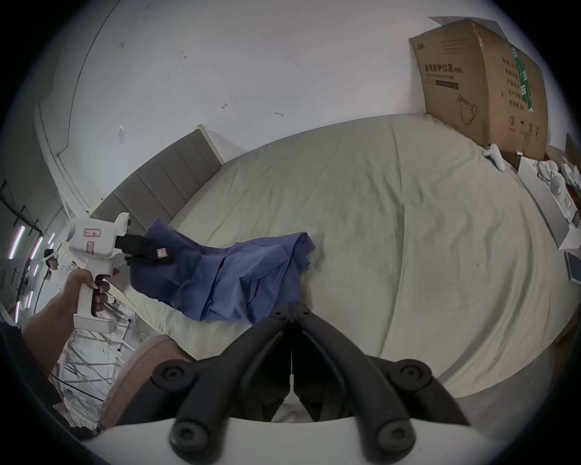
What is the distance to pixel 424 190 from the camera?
0.285 metres

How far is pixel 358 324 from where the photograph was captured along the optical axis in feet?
0.613

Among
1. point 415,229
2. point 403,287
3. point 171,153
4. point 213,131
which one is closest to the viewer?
point 403,287

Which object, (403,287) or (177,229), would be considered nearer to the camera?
(403,287)

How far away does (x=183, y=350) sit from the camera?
24.3 centimetres

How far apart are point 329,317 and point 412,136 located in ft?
2.219

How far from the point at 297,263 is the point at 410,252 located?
0.180m

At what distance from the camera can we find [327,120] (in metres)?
0.908

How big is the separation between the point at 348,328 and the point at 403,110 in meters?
1.182

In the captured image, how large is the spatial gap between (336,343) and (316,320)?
0.021 meters

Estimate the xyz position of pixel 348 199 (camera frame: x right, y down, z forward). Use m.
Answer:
(0.127, -0.073, 0.357)

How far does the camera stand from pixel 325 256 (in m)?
0.280

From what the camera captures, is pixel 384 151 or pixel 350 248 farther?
pixel 384 151

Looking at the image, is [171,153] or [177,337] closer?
[177,337]

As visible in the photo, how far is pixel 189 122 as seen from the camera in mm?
1038

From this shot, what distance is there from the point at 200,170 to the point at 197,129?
0.342m

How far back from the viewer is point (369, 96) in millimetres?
727

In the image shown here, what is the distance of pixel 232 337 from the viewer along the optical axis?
0.778 feet

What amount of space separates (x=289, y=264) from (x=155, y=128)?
71.19 inches

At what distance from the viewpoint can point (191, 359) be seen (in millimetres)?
225

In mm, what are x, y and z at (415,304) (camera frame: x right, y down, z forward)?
(160, 91, 169)

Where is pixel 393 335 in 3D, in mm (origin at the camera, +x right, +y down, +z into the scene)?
(123, 123, 158)

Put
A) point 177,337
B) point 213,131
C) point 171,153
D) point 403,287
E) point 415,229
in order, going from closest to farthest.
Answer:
point 403,287 → point 415,229 → point 177,337 → point 171,153 → point 213,131
